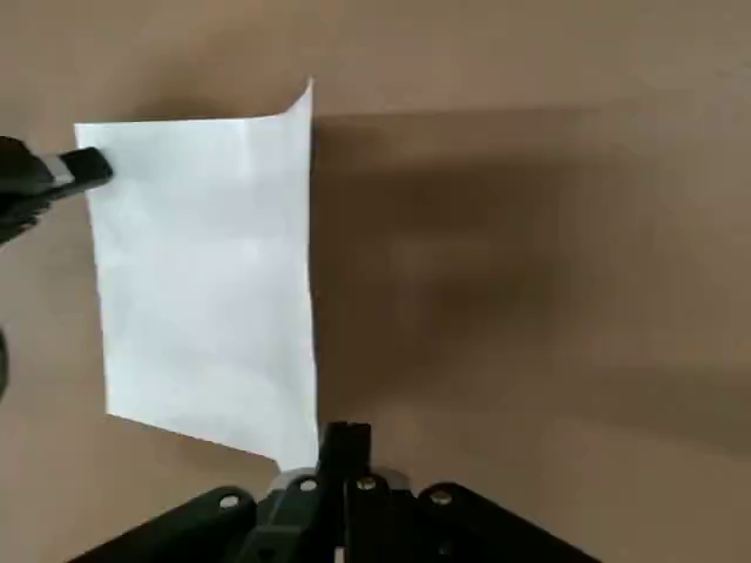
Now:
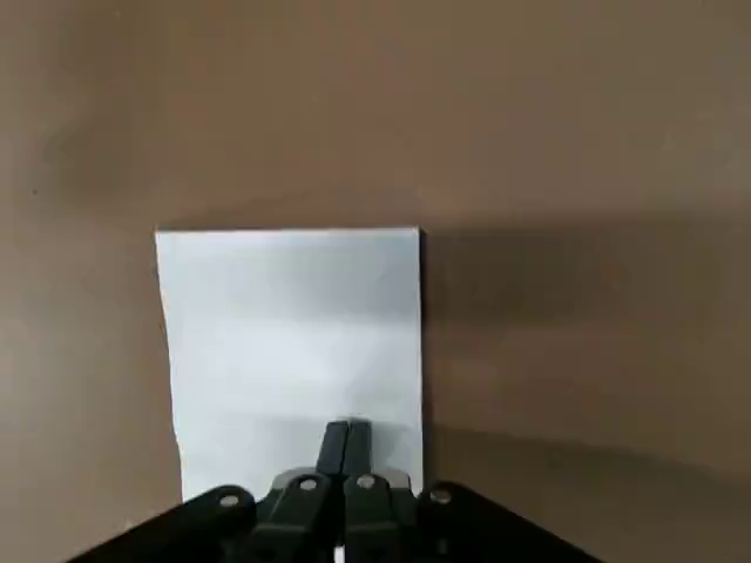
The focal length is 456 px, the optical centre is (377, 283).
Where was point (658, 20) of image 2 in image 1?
out of view
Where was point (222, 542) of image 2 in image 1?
on the gripper
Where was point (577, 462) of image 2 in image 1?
[338, 248]
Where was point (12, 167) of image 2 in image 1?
out of view
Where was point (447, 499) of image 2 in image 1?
on the gripper
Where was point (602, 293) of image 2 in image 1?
[342, 148]
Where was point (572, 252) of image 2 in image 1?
[327, 125]
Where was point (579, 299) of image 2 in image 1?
[332, 153]
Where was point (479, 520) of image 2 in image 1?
on the gripper
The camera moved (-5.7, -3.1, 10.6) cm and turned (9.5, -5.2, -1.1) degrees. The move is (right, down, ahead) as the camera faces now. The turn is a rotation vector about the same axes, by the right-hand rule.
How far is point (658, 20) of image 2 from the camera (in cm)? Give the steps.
Match in image 1: out of view, so can't triangulate
Depth ≈ 10.9 cm
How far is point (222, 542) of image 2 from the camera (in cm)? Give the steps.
Match in image 1: it moves with the camera, so can't triangulate
Depth ≈ 9.5 cm
